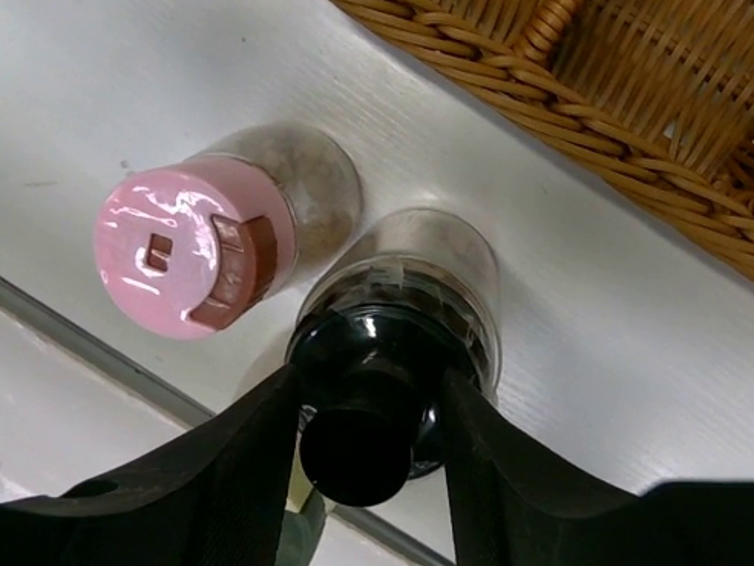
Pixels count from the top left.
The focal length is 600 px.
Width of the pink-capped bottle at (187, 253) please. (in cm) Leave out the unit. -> 4.5
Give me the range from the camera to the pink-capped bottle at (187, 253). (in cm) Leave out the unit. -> 15.6
